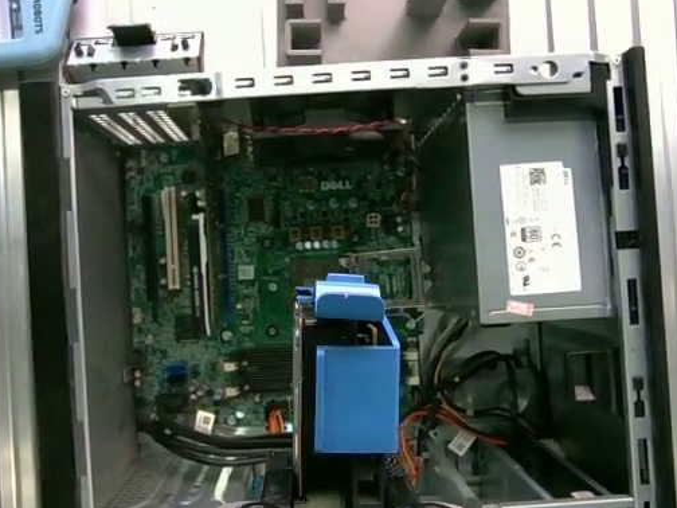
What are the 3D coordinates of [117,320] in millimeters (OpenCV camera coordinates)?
(-177, 53, 415)

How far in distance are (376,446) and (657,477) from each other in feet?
0.88

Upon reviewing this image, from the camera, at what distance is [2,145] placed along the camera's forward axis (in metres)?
0.46

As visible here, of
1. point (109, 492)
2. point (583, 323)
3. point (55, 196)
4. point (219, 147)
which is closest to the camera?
point (55, 196)

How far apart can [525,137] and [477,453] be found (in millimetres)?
271

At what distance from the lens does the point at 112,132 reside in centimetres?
39.9

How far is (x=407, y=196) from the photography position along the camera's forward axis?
1.509ft

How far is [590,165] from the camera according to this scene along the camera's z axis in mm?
325

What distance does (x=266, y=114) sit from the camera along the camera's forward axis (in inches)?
12.53

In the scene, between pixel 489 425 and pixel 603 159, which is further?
pixel 489 425

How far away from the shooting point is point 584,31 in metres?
0.49

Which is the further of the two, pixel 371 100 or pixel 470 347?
pixel 470 347

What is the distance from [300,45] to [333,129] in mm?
179

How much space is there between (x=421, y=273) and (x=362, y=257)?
0.05 m

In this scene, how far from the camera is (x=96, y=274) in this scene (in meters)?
0.36

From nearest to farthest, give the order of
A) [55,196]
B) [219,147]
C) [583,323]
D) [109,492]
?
1. [55,196]
2. [109,492]
3. [583,323]
4. [219,147]

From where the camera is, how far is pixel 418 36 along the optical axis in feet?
1.57

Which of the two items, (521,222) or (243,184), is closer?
(521,222)

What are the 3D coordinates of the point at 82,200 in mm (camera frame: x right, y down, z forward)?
(-173, -36, 348)

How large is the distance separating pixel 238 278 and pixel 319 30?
219 millimetres

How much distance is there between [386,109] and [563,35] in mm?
265

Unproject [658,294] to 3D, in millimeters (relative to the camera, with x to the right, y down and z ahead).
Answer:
(182, 23, 311)

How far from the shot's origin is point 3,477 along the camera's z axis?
1.476 feet
